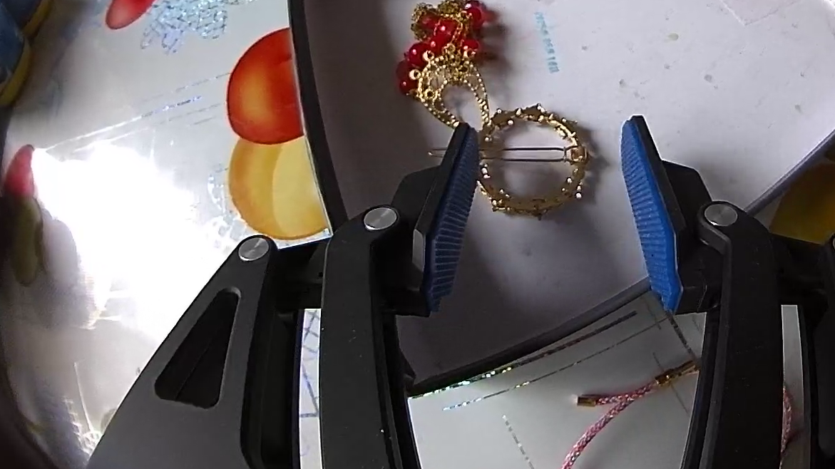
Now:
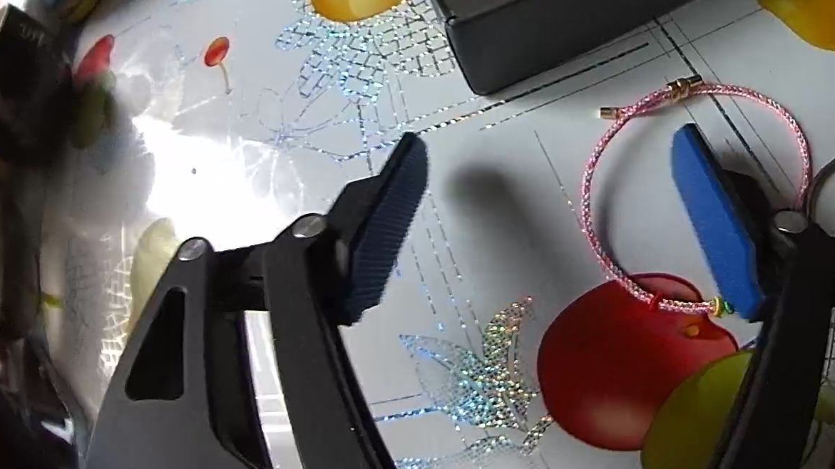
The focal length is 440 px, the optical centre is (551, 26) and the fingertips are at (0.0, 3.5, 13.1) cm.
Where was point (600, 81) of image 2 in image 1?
[580, 360]
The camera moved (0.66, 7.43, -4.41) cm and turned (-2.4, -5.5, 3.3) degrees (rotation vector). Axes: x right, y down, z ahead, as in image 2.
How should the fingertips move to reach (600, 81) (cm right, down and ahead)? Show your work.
Match in image 1: (580, 360)
Lens distortion: too large to triangulate
Depth ≈ 14.7 cm
Right of the camera = (x − centre x) × depth ÷ focal length = (600 − 551) × 14.7 ÷ 440 = 1.6 cm
Down from the camera = (y − centre y) × depth ÷ focal length = (81 − 26) × 14.7 ÷ 440 = 1.8 cm
Offset = (right, down, depth) − fingertips = (1.6, 1.8, 14.7) − (0.0, 3.5, 13.1) = (1.6, -1.7, 1.6) cm
Between the fingers? no
